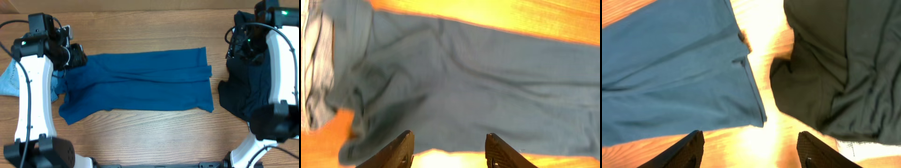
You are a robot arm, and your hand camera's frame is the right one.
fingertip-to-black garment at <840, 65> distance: 24 cm
